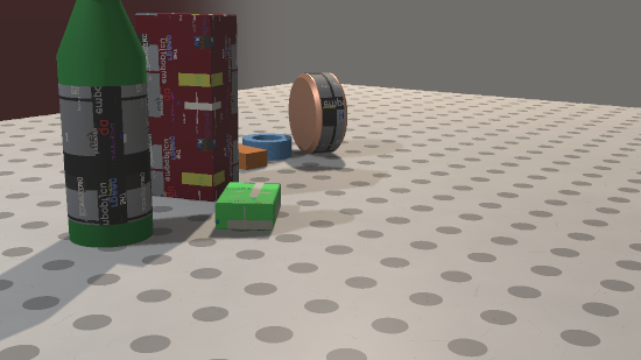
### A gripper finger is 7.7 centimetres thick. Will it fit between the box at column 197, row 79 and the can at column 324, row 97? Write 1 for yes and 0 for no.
1

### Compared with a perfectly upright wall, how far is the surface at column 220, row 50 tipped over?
0°

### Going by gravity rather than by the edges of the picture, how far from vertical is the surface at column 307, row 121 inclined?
0°

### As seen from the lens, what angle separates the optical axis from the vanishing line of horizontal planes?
14°

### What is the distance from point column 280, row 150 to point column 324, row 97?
7.1 centimetres

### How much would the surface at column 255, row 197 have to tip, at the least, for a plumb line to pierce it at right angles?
0°

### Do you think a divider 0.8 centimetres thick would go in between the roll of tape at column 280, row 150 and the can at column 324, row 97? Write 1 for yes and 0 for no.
1

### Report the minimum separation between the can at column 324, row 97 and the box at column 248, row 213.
17.8 centimetres

